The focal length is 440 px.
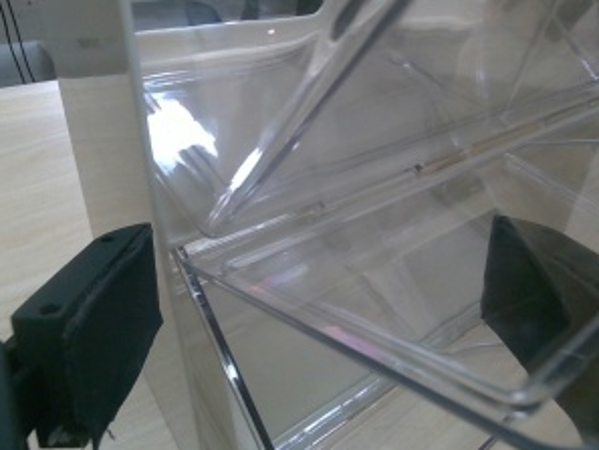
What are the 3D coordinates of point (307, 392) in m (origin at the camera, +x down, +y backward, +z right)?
(0.083, -0.218, 0.004)

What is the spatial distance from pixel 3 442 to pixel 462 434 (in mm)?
219

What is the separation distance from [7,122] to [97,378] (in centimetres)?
34.9

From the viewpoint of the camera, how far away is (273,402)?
21.2cm

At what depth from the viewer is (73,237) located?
0.264 meters

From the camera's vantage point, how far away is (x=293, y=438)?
0.201m

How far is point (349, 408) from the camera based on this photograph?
8.52 inches

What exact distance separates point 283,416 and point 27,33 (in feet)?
4.866

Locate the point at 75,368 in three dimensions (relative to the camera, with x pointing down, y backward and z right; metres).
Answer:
(0.021, -0.064, -0.034)

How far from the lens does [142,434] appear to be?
19.2cm

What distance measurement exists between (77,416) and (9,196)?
27.0 centimetres

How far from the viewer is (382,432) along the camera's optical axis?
0.693 feet

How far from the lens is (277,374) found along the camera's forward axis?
22.2 centimetres

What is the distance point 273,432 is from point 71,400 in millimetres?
155

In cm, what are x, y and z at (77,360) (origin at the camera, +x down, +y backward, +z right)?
(2.0, -6.4, -3.3)

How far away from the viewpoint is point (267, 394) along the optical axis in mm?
214

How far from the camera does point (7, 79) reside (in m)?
1.251

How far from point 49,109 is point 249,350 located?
27.6 cm
